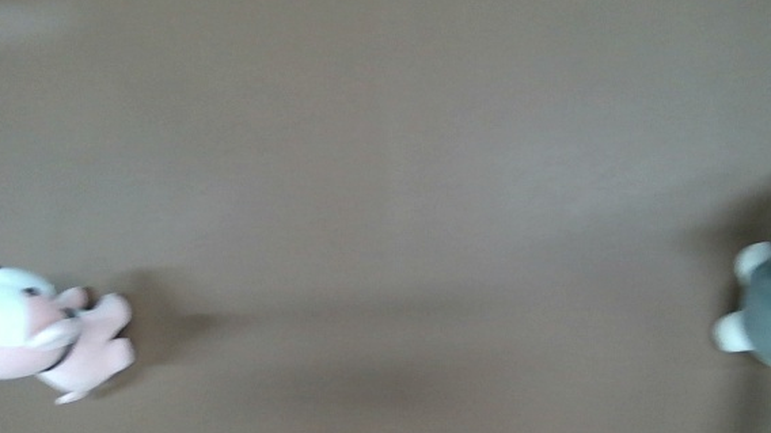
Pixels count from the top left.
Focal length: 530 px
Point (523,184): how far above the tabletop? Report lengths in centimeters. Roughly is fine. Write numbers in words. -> zero centimetres
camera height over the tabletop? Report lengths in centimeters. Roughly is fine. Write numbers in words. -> fifty-eight centimetres
